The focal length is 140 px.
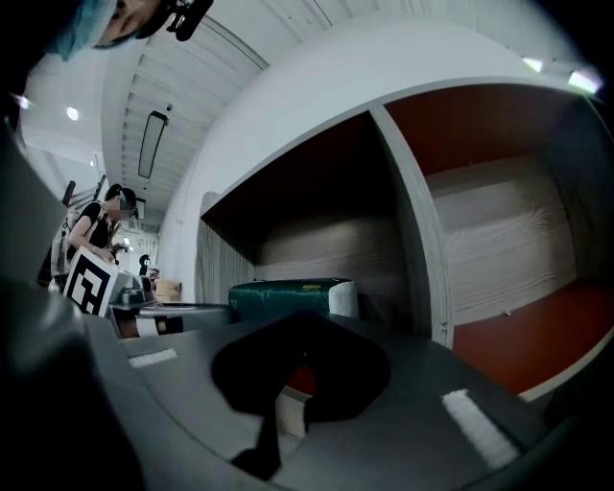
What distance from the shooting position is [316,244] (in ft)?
0.808

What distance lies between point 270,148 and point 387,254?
0.408 m

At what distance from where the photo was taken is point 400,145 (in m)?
0.069

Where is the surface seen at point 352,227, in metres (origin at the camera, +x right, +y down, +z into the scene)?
(0.068, -0.021, 0.216)

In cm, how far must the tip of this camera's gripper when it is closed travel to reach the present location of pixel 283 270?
17.4

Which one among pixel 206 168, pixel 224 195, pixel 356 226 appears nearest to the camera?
pixel 224 195

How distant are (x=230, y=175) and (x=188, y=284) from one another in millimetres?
592

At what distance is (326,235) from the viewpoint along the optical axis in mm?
237

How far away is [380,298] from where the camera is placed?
0.581ft

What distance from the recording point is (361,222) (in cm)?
20.9

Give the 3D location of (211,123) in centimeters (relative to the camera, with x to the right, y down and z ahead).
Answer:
(-113.6, -138.9, 123.0)

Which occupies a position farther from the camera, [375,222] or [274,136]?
[274,136]

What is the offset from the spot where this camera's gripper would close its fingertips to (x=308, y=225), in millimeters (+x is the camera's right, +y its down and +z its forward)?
(7, -81, 154)

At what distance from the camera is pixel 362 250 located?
0.202 meters

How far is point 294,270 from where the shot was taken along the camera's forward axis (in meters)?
0.262

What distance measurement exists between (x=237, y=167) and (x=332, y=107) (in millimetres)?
378

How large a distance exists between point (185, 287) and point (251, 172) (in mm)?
864

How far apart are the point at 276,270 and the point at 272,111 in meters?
0.563

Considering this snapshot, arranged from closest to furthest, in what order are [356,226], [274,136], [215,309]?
[215,309] < [356,226] < [274,136]

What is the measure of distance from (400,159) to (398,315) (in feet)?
0.597

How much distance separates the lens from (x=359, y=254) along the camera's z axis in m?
0.204

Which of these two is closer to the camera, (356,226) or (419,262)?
(419,262)

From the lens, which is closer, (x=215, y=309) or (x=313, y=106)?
(x=215, y=309)

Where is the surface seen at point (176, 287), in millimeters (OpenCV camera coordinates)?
(-801, 280, 677)

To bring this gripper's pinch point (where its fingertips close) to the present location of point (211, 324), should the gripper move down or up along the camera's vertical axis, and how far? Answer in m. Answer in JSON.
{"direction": "down", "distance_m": 0.029}

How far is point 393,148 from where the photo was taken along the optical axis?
0.235ft

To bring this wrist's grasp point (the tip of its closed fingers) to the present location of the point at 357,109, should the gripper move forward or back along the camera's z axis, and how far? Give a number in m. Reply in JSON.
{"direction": "back", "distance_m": 0.020}
